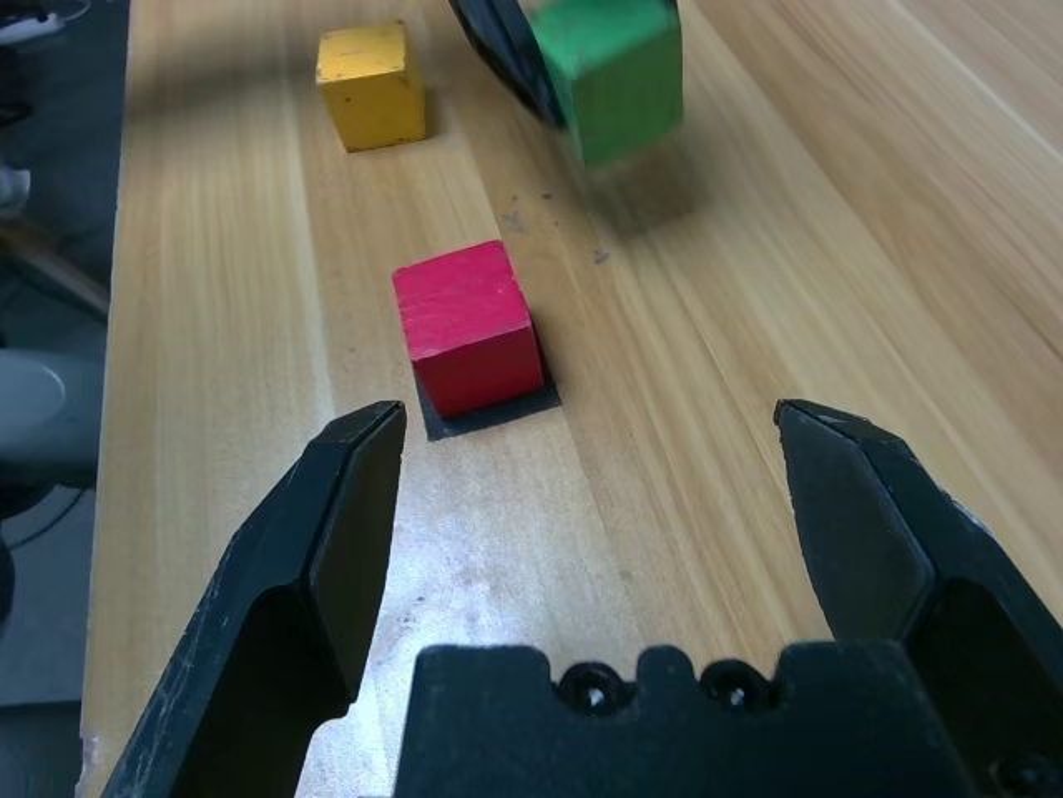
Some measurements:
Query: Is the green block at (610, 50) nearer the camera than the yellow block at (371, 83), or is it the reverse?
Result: The green block, by the look of it.
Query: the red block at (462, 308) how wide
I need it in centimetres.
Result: 3.8 cm wide.
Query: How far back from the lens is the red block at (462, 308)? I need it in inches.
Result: Close to 8.3 in.
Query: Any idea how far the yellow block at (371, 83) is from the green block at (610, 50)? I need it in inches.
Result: My estimate is 5.1 in.
